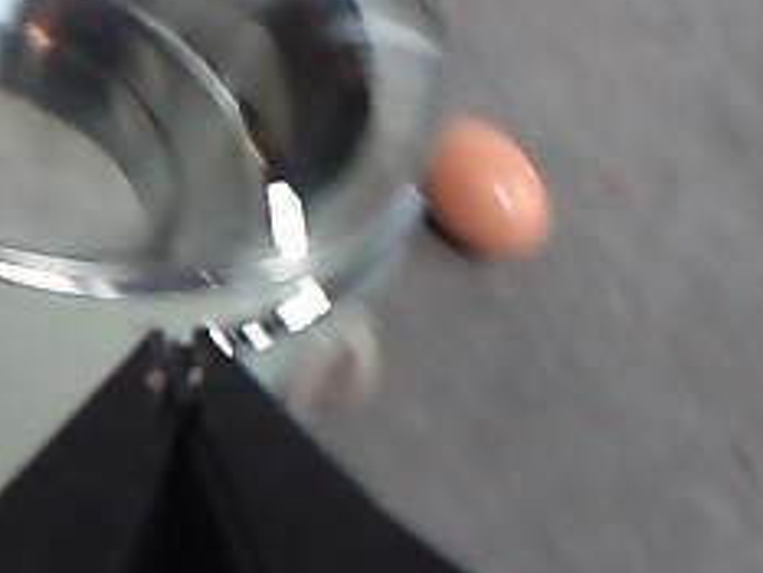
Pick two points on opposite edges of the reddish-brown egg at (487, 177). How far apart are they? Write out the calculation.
Actual size ≈ 5.1 cm
Edges: (487, 126), (487, 253)
Size in the image = 253 − 126 = 127 px
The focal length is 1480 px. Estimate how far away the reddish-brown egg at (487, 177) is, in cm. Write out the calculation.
Distance = focal length × actual size ÷ size in the image = 1480 × 5.1 ÷ 127 = 59.4 cm
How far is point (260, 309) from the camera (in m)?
0.37
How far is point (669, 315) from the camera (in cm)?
60.1
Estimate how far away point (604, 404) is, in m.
0.56
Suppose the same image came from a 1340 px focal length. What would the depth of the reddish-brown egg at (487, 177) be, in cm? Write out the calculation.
Distance = focal length × actual size ÷ size in the image = 1340 × 5.1 ÷ 127 = 53.8 cm
